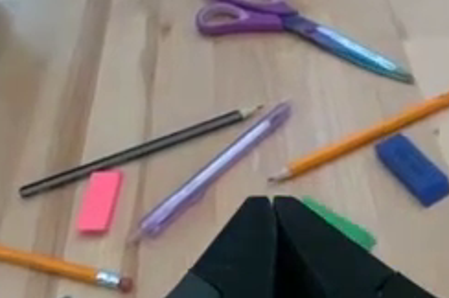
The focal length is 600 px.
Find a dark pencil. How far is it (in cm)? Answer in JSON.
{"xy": [238, 114], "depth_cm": 41.0}
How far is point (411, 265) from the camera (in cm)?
31.4
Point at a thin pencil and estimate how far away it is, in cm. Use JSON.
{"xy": [103, 278], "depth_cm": 33.7}
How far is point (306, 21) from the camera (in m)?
0.461
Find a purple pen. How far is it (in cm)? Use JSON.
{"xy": [161, 216], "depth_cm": 35.7}
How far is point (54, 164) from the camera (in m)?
0.413
